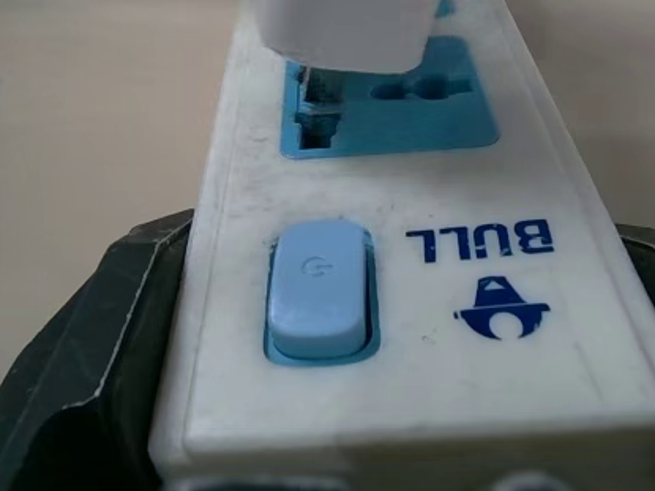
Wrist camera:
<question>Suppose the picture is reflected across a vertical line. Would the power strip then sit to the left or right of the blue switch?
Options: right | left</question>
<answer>left</answer>
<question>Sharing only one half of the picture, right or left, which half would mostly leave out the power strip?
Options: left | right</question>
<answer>left</answer>
